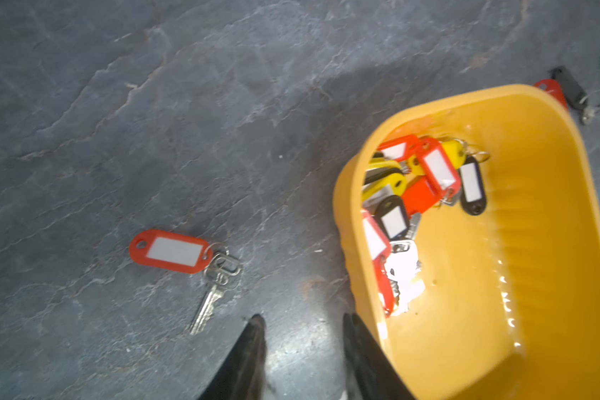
(1) Do you know how far the fingertips are from the box at (518, 231), in millimetres? Roughly is fine. Just the number.
Solution: 201
